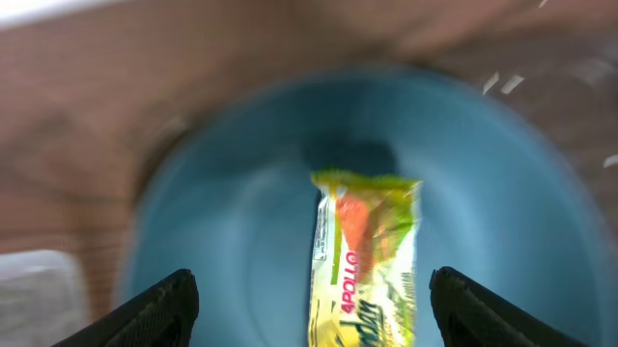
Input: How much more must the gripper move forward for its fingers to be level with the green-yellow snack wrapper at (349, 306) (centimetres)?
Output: The green-yellow snack wrapper at (349, 306) lies ahead of the gripper tips, along the gripper axis, by 4.1 cm.
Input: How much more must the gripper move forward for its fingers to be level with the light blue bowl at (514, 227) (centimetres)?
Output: The light blue bowl at (514, 227) lies ahead of the gripper tips, along the gripper axis, by 5.2 cm.
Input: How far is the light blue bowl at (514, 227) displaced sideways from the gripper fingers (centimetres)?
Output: To be in line with the light blue bowl at (514, 227), the fingertips should slide 9.7 cm to the right.
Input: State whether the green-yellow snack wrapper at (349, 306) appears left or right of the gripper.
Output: The green-yellow snack wrapper at (349, 306) is positioned to the gripper's right.
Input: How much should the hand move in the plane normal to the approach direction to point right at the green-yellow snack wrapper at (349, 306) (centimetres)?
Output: In the gripper's own frame, pointing the fingers straight at the green-yellow snack wrapper at (349, 306) calls for a shift of 2.0 cm to the right and 5.7 cm down.
